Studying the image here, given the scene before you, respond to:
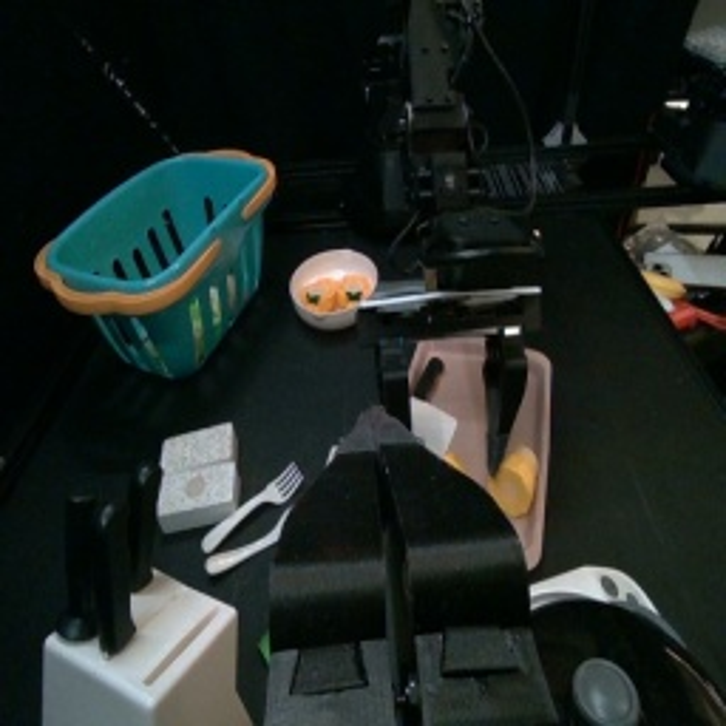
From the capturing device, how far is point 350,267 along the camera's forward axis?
0.572 m

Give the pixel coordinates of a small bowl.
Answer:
(341, 282)
